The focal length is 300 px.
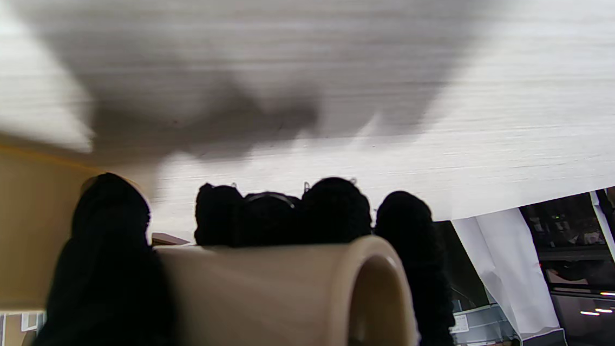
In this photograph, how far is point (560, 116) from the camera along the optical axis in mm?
117

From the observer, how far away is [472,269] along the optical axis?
67.9 cm

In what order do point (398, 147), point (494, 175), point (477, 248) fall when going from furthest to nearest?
point (477, 248) > point (494, 175) > point (398, 147)

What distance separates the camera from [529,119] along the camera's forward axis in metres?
0.118

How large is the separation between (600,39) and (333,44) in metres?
0.068

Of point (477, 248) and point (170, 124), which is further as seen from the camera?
point (477, 248)

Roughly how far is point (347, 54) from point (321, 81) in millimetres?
11

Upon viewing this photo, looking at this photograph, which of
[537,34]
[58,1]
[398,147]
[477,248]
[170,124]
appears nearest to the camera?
[58,1]

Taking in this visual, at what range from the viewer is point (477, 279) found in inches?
26.54

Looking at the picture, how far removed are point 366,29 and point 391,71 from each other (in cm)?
1.8

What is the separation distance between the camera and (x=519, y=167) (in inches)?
7.58

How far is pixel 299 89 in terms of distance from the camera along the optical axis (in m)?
0.082

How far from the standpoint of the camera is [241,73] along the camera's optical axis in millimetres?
73

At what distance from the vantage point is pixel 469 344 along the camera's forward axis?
62.8 cm

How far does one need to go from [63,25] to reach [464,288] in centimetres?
78.6

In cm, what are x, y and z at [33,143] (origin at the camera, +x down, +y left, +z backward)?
(-1.0, 9.2, -9.6)

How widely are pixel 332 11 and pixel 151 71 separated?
0.043m

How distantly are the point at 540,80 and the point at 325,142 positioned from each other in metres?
0.071

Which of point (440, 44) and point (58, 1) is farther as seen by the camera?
point (440, 44)

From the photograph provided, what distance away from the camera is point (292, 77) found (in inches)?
3.01

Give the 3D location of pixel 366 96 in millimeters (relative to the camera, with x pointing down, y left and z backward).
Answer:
(-23, -18, -89)

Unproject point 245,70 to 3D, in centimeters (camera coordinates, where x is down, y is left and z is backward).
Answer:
(-2.5, 1.5, -7.2)

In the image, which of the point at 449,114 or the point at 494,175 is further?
the point at 494,175
